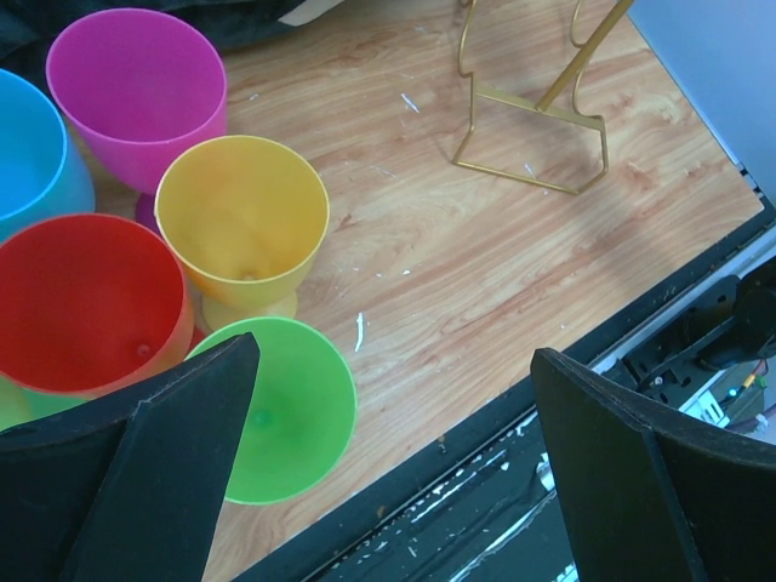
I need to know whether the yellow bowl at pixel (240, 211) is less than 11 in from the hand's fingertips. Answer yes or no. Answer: yes
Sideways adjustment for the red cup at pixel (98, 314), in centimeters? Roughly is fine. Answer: left 17 cm
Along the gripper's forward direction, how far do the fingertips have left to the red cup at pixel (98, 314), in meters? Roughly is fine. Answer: around 0.08 m
